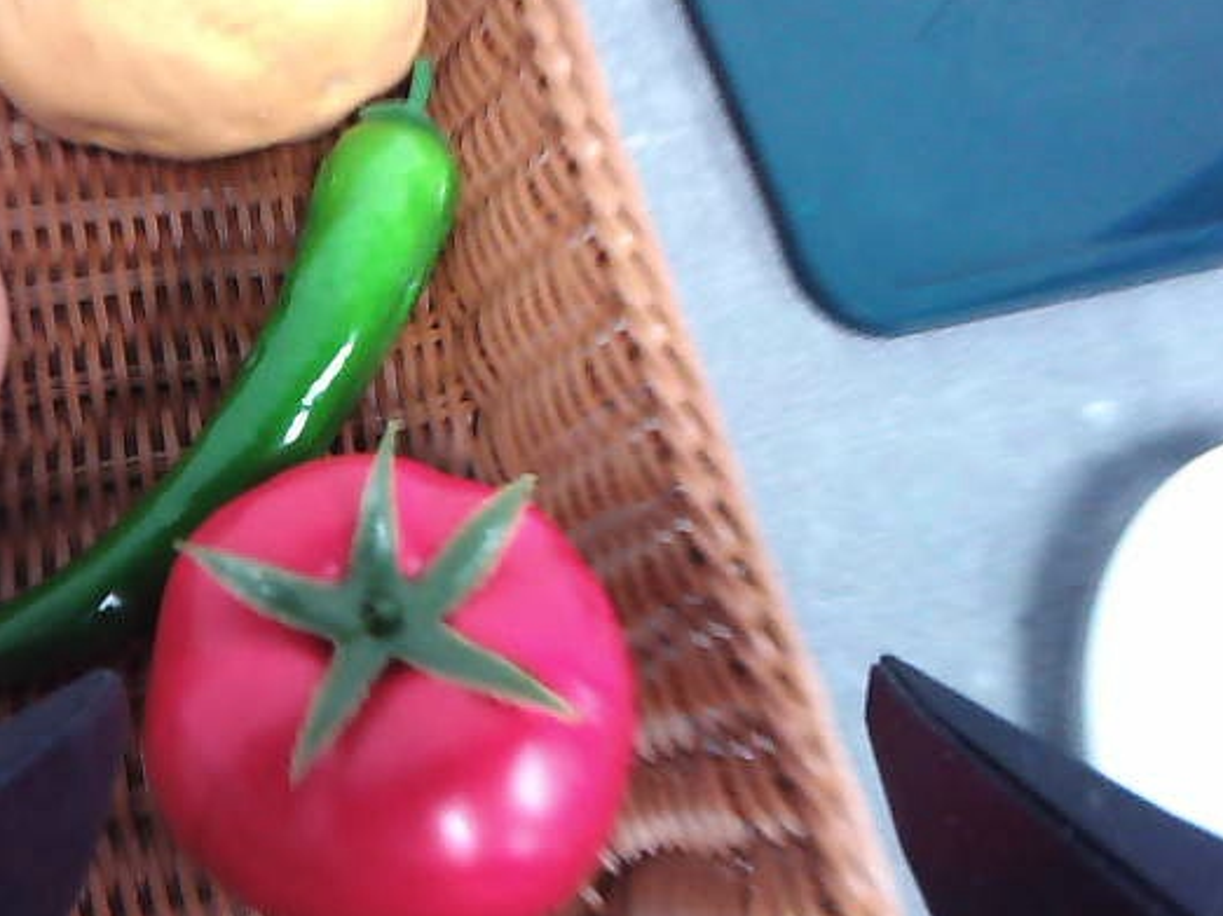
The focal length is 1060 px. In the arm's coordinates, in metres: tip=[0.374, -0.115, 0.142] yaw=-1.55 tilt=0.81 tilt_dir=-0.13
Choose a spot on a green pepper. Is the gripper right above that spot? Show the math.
Green pepper: at (284, 376)
Spot straight below the gripper: (473, 737)
Gap right in the image ≈ -0.034 m
Gap up in the image ≈ 0.076 m
Image right, in the arm's axes = (cos(yaw), sin(yaw)) = (cos(-1.55), sin(-1.55)) = (0.021, -1.000)
Image up, in the arm's axes = (-sin(yaw), cos(yaw)) = (1.000, 0.021)
Move = gap right × image right + gap up × image up = -0.034 × (0.021, -1.000) + 0.076 × (1.000, 0.021) = (0.075, 0.036) m
Target = tip + move = (0.374, -0.115) + (0.075, 0.036) = (0.449, -0.079) m
Length of the move = √(0.075² + 0.036²) = 0.083 m
Lined up (within 0.02 m)? 0.083 ≥ 0.02, so no
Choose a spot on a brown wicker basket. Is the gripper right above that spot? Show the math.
Brown wicker basket: at (671, 439)
Spot straight below the gripper: (473, 737)
Gap right in the image ≈ 0.038 m
Gap up in the image ≈ 0.058 m
Image right, in the arm's axes = (cos(yaw), sin(yaw)) = (cos(-1.55), sin(-1.55)) = (0.021, -1.000)
Image up, in the arm's axes = (-sin(yaw), cos(yaw)) = (1.000, 0.021)
Move = gap right × image right + gap up × image up = 0.038 × (0.021, -1.000) + 0.058 × (1.000, 0.021) = (0.059, -0.037) m
Target = tip + move = (0.374, -0.115) + (0.059, -0.037) = (0.433, -0.152) m
Length of the move = √(0.059² + (-0.037)²) = 0.070 m
Lined up (within 0.02 m)? 0.070 ≥ 0.02, so no
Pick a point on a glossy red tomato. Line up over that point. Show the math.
Glossy red tomato: at (392, 703)
Spot straight below the gripper: (473, 737)
Gap right in the image ≈ -0.012 m
Gap up in the image ≈ 0.005 m
Image right, in the arm's axes = (cos(yaw), sin(yaw)) = (cos(-1.55), sin(-1.55)) = (0.021, -1.000)
Image up, in the arm's axes = (-sin(yaw), cos(yaw)) = (1.000, 0.021)
Move = gap right × image right + gap up × image up = -0.012 × (0.021, -1.000) + 0.005 × (1.000, 0.021) = (0.005, 0.012) m
Target = tip + move = (0.374, -0.115) + (0.005, 0.012) = (0.379, -0.103) m
Length of the move = √(0.005² + 0.012²) = 0.013 m
Lined up before moving (within 0.02 m)? 0.013 < 0.02, so yes
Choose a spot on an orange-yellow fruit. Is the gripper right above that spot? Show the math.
Orange-yellow fruit: at (205, 3)
Spot straight below the gripper: (473, 737)
Gap right in the image ≈ -0.053 m
Gap up in the image ≈ 0.137 m
Image right, in the arm's axes = (cos(yaw), sin(yaw)) = (cos(-1.55), sin(-1.55)) = (0.021, -1.000)
Image up, in the arm's axes = (-sin(yaw), cos(yaw)) = (1.000, 0.021)
Move = gap right × image right + gap up × image up = -0.053 × (0.021, -1.000) + 0.137 × (1.000, 0.021) = (0.136, 0.056) m
Target = tip + move = (0.374, -0.115) + (0.136, 0.056) = (0.510, -0.059) m
Length of the move = √(0.136² + 0.056²) = 0.147 m
Lined up (within 0.02 m)? 0.147 ≥ 0.02, so no
